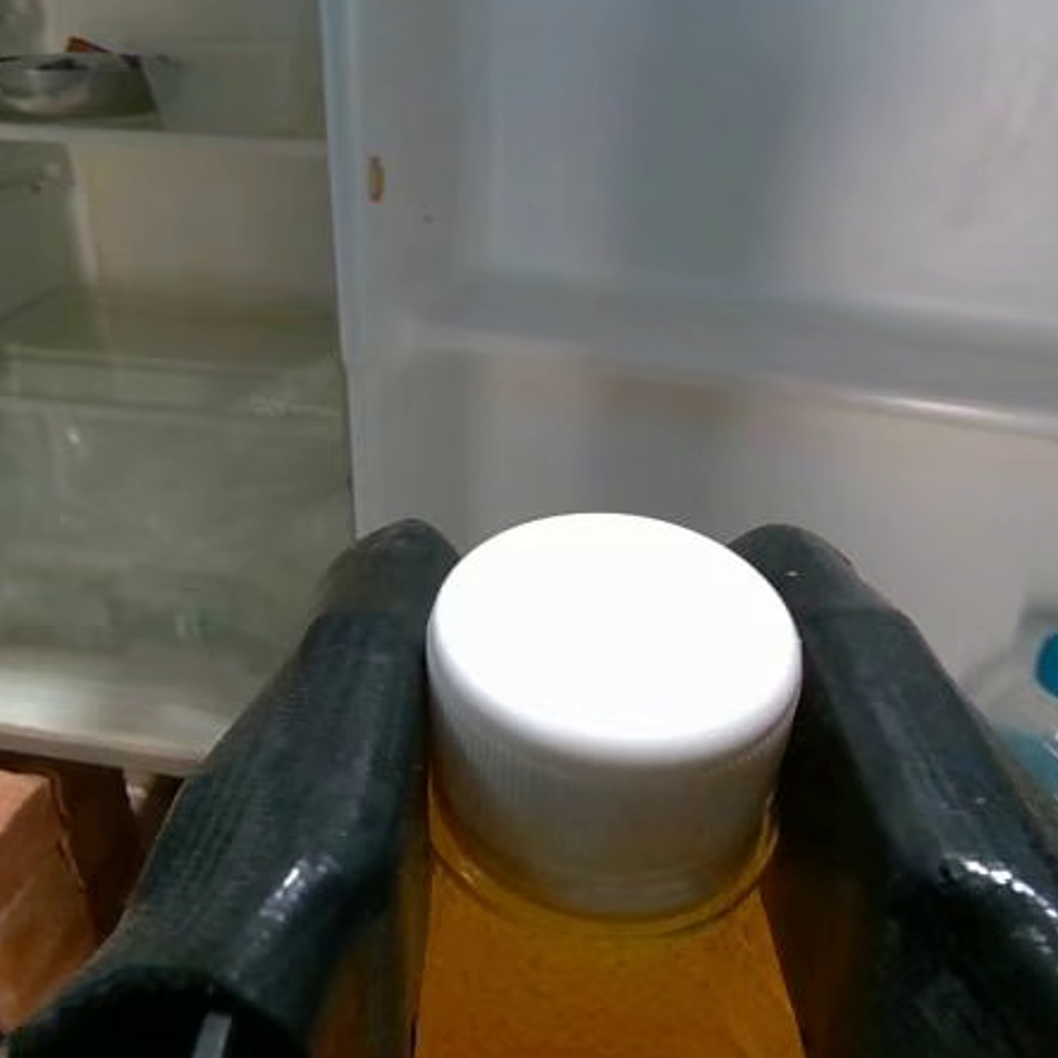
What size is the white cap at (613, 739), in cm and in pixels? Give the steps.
Physical size: about 3.2 cm
Endpoints: (613, 514), (613, 913)
Size in the image = 913 - 514 = 399 px
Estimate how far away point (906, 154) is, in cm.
32.7
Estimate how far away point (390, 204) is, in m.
0.350
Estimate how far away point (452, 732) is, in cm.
6.9
